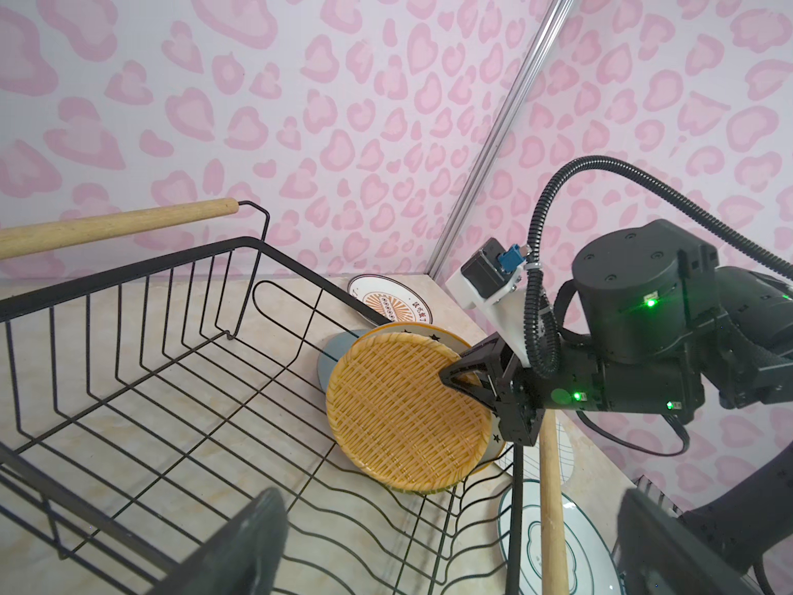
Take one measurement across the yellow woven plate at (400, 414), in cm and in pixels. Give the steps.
Real span ~ 18.6 cm
Opposite edges: (378, 327), (438, 491)
Apparent span = sqrt((438 - 378)**2 + (491 - 327)**2) = 175 px
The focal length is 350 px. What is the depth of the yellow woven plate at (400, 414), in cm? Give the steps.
Distance from the camera = focal length * real span / apparent span = 350 * 18.6 / 175 = 37.2 cm
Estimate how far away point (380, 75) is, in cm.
62.4
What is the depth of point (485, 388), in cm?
33.2
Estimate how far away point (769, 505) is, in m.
0.37
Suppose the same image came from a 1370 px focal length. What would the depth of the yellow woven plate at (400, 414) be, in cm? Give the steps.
Distance from the camera = focal length * real span / apparent span = 1370 * 18.6 / 175 = 145.6 cm
